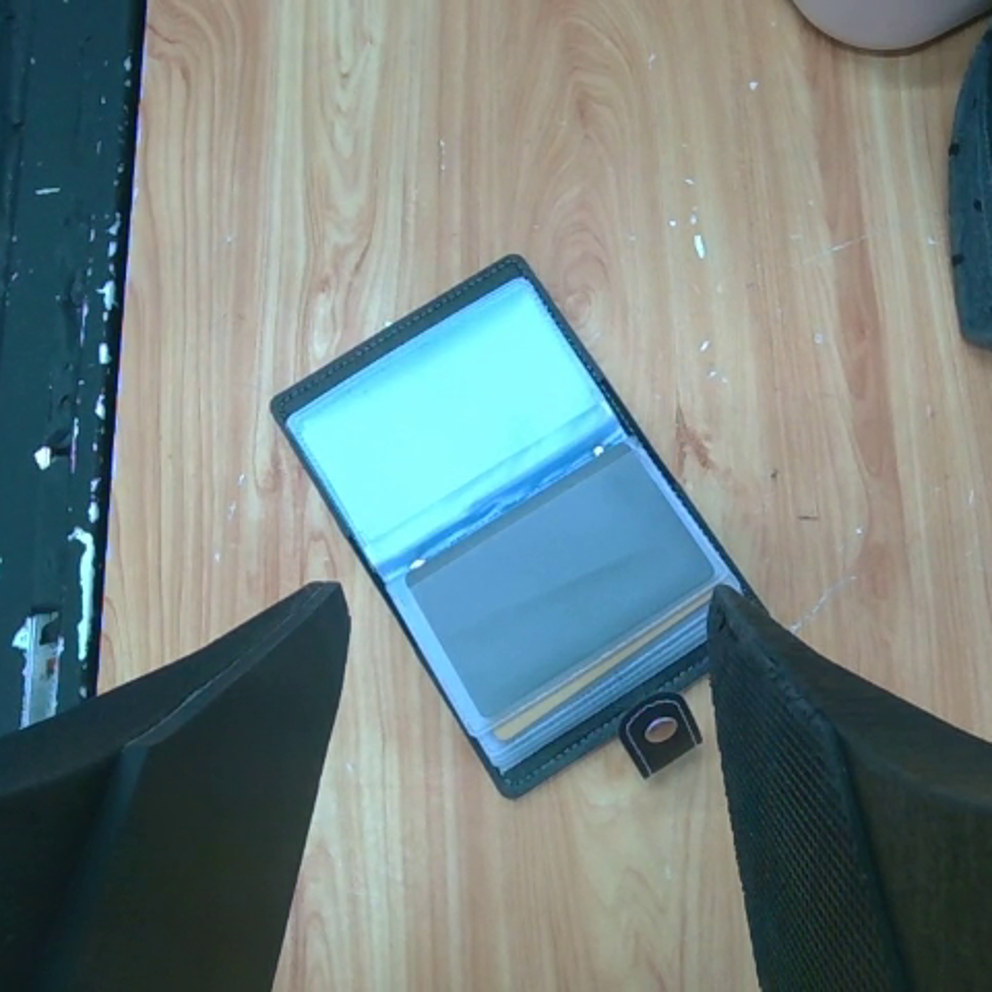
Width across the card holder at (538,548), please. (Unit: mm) roughly 98 mm
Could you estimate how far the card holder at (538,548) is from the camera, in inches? Maybe 11.2 in.
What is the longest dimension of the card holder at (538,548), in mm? Probably 154 mm.
